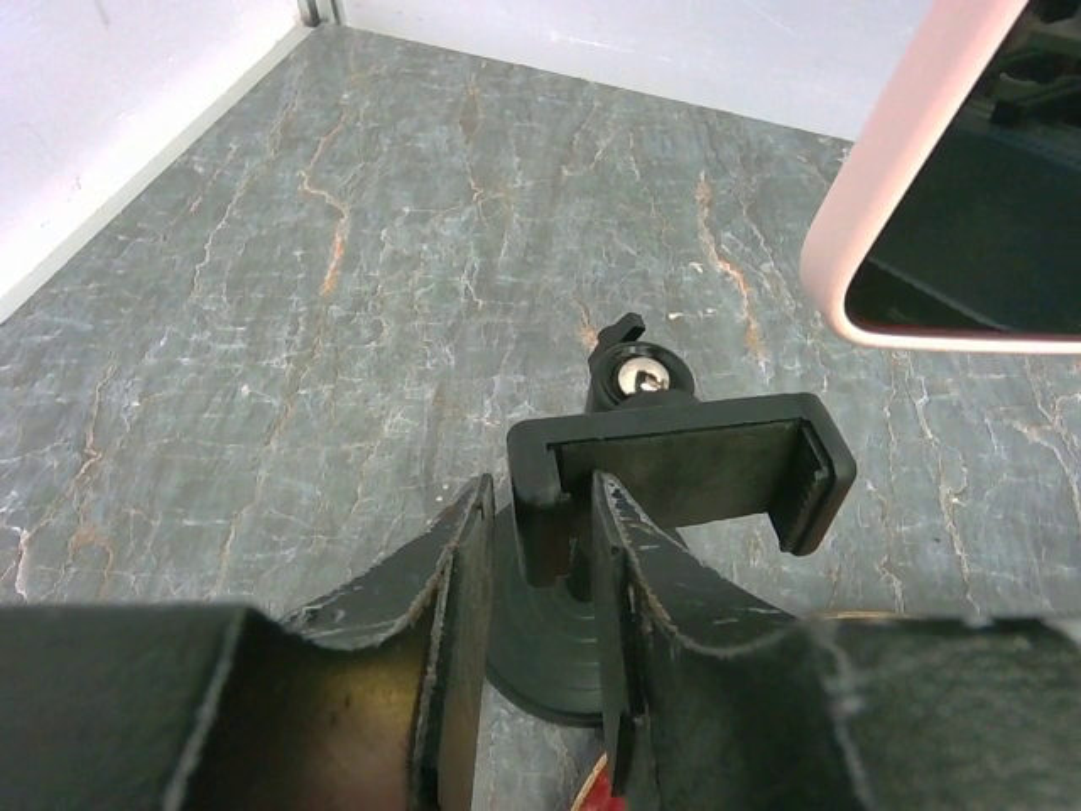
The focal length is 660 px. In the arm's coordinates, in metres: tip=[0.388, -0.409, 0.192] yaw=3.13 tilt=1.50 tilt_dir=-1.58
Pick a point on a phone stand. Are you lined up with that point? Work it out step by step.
Phone stand: pixel (684, 482)
Going straight down, the gripper lands at: (543, 490)
Offset right in the picture: about 0.033 m
Offset up in the picture: about 0.003 m
Picture right, in the arm's axes = (cos(yaw), sin(yaw)) = (cos(3.13), sin(3.13)) = (-1.000, 0.012)
Picture up, in the arm's axes = (-sin(yaw), cos(yaw)) = (-0.012, -1.000)
Move = offset right * picture right + offset up * picture up = 0.033 * (-1.000, 0.012) + 0.003 * (-0.012, -1.000) = (-0.033, -0.003) m
New position = tip + move = (0.388, -0.409) + (-0.033, -0.003) = (0.355, -0.412) m
Distance to move = sqrt((-0.033)^2 + (-0.003)^2) = 0.033 m
Lined up (within 0.02 m)? 0.033 >= 0.02, so no
